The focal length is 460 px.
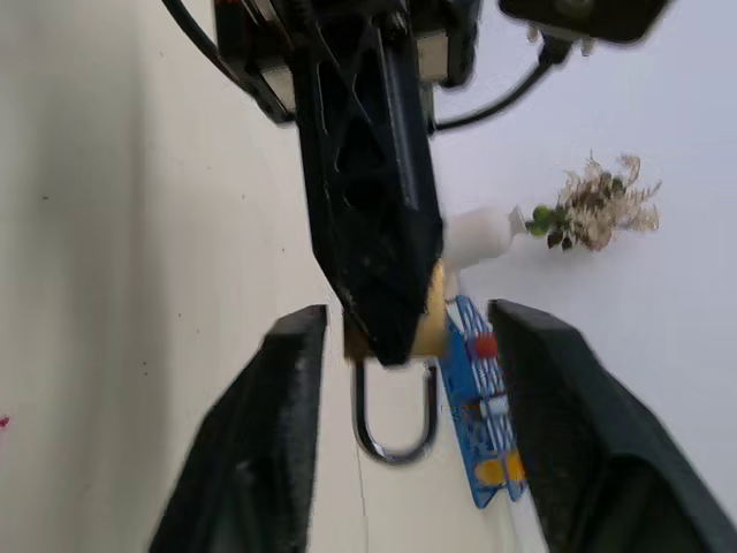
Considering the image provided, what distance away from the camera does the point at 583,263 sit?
72.1 cm

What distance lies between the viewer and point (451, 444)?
561mm

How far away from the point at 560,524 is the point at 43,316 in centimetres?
18.2

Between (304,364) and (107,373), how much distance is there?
0.480 ft

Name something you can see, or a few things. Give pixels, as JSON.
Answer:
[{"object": "silvery shackle", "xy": [396, 429]}]

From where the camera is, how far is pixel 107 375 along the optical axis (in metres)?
0.184

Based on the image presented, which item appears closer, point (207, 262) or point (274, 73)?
point (274, 73)

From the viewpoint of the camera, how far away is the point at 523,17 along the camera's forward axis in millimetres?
118

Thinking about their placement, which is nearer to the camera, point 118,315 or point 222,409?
point 222,409

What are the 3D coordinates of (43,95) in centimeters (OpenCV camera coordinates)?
(-14.3, -8.1, 19.8)

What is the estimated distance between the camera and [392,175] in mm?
93

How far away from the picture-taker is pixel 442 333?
104 millimetres

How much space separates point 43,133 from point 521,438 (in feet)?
0.721

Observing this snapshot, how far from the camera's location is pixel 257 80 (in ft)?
0.368

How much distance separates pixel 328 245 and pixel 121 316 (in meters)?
0.143

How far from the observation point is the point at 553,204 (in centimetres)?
78.1

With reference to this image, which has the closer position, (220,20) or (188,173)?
(220,20)

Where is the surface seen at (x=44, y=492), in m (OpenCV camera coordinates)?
(-0.108, 0.073, 0.151)
